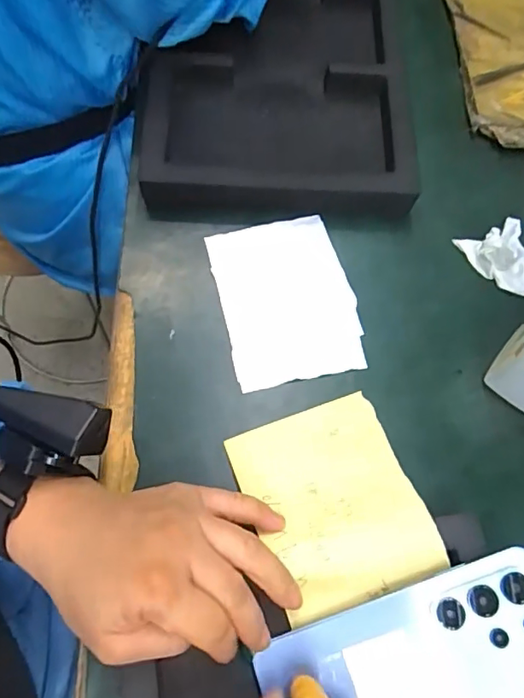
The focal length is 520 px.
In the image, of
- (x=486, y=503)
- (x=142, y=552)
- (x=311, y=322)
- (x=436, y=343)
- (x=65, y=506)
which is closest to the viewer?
(x=142, y=552)

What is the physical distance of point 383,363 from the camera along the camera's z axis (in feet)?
1.267

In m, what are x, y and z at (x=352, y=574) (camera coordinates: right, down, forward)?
(0.053, 0.132, 0.309)

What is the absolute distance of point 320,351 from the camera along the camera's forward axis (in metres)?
0.527

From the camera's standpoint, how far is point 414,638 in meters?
0.296

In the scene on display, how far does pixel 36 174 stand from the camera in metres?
0.531

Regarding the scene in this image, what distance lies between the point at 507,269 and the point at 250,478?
0.264m

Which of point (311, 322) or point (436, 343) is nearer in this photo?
point (436, 343)

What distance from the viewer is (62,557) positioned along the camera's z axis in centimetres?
27.5

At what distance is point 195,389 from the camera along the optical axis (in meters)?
0.375

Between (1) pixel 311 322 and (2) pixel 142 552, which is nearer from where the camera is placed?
(2) pixel 142 552

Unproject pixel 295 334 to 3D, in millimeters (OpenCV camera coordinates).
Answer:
(34, -15, 531)

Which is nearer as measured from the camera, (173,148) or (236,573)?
(236,573)

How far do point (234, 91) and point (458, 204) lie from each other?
0.719 feet

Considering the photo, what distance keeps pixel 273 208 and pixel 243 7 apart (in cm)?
17.8

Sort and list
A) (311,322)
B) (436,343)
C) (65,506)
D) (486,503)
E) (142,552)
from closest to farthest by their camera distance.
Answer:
(142,552) → (65,506) → (486,503) → (436,343) → (311,322)

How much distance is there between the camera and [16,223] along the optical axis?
1.958ft

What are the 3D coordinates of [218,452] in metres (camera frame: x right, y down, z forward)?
(-0.030, 0.071, 0.357)

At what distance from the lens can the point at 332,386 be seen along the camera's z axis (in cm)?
37.6

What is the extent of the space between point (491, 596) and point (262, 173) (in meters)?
0.326

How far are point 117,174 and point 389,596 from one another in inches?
18.22

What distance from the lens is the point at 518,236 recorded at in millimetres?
429

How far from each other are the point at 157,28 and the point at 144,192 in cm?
13.6
